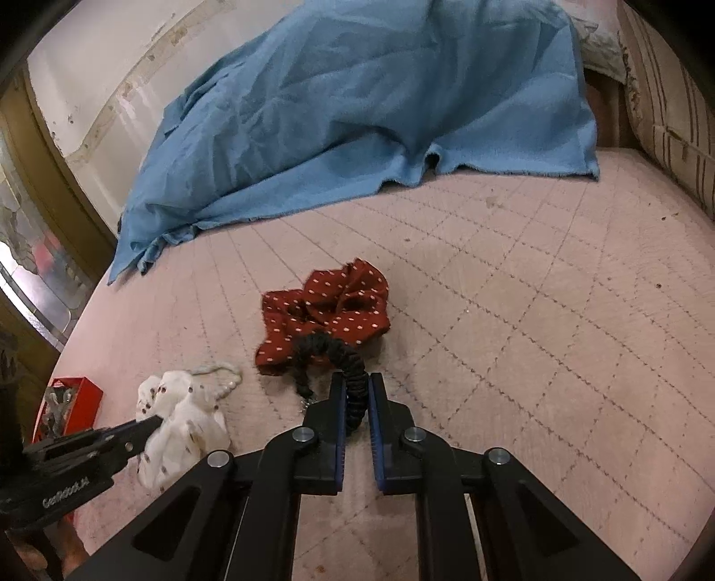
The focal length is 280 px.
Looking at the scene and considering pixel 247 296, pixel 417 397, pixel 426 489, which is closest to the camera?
pixel 426 489

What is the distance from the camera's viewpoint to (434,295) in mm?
174

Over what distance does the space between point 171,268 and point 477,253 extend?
442 mm

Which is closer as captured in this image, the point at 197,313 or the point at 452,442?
the point at 452,442

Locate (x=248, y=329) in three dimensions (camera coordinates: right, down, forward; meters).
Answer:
(-0.086, 0.017, 0.216)

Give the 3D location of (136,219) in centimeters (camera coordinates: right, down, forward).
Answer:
(-49.6, -20.5, 46.0)

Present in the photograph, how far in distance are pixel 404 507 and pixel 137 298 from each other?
19.53 inches

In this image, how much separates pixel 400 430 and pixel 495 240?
0.17 metres

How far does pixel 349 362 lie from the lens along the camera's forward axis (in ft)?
0.38

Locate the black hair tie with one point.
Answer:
(344, 358)

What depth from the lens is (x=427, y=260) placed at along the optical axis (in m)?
0.20

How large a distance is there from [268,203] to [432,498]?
397 mm

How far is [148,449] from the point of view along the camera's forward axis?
0.352ft

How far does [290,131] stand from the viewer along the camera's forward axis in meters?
0.31

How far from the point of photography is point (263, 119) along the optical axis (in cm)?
30.1

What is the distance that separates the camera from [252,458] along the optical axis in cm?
6.8

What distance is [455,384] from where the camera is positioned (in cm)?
13.2

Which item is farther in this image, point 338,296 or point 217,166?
point 217,166
